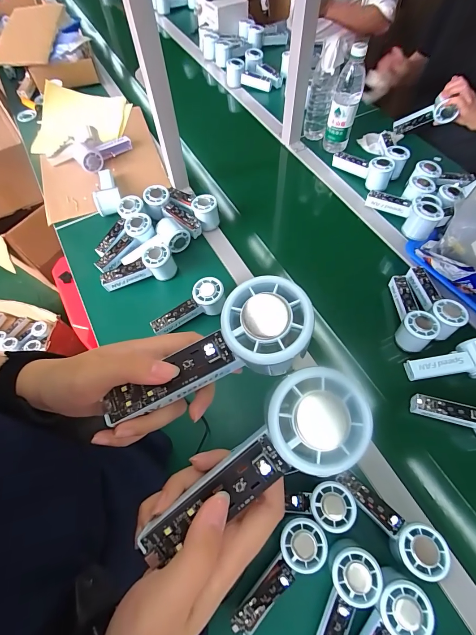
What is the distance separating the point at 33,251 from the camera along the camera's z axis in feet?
4.01

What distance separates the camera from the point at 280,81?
99.0 cm

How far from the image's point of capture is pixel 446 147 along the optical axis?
0.87 metres

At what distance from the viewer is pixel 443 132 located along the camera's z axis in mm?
861

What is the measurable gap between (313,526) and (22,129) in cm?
127.5

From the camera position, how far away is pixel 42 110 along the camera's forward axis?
93.3 centimetres

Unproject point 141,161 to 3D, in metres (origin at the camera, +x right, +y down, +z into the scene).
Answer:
(-0.257, -0.417, 0.832)

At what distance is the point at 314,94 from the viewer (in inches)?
30.93

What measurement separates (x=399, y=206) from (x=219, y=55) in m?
0.85

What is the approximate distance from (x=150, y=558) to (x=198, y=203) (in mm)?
637

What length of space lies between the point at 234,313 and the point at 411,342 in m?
0.47

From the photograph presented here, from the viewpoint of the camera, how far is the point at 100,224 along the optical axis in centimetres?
74.5

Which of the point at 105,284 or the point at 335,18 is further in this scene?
the point at 335,18

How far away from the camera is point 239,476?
0.18 meters

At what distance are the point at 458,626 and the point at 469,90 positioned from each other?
102.9cm

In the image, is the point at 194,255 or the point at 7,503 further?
the point at 194,255

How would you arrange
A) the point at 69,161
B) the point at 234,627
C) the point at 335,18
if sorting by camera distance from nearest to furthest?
the point at 234,627 < the point at 69,161 < the point at 335,18

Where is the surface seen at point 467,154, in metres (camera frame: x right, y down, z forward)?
(0.628, -0.446, 0.853)

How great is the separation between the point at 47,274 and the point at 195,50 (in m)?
1.04

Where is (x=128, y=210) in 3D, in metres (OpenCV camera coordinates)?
(-0.238, -0.233, 0.680)

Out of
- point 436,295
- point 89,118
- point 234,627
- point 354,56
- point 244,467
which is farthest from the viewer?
point 89,118

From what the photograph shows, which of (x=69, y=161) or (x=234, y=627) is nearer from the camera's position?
(x=234, y=627)

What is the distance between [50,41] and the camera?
3.084 ft
